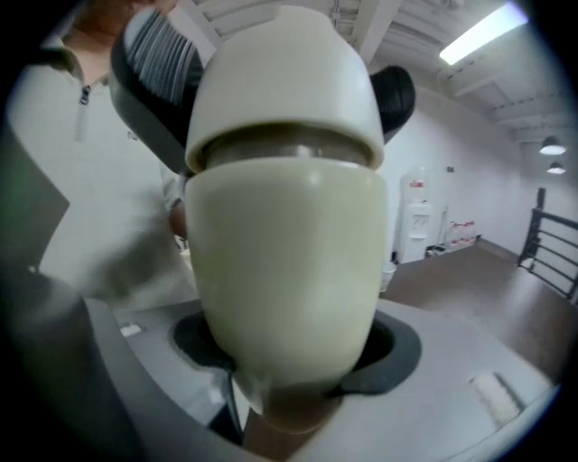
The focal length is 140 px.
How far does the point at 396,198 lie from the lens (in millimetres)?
1275

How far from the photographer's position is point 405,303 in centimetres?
30.8

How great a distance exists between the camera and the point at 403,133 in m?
1.202
